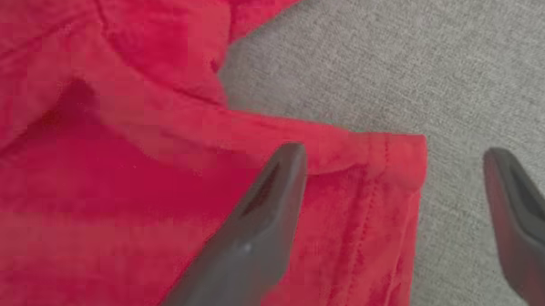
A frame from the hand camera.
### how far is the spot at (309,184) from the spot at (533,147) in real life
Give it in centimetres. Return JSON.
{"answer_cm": 7.7}

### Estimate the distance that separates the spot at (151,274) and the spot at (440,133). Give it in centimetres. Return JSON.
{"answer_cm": 9.8}

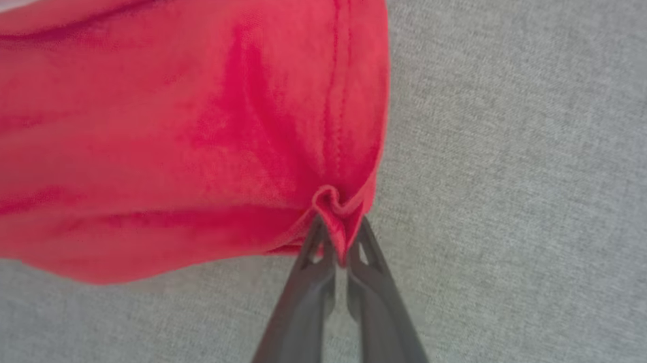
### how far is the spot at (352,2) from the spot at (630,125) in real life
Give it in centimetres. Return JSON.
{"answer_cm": 12.1}

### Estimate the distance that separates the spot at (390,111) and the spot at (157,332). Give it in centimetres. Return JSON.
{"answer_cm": 13.2}

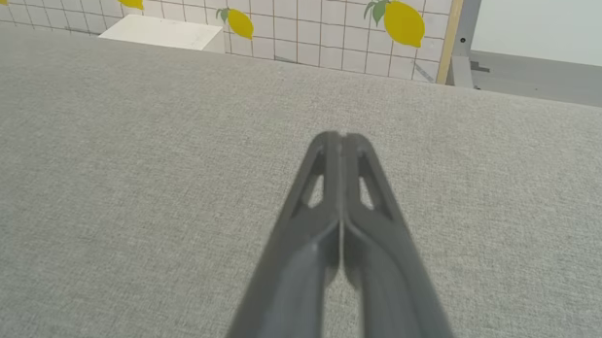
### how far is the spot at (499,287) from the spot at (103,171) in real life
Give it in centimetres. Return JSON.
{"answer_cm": 24.9}

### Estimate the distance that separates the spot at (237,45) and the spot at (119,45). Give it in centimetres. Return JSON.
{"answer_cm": 53.5}

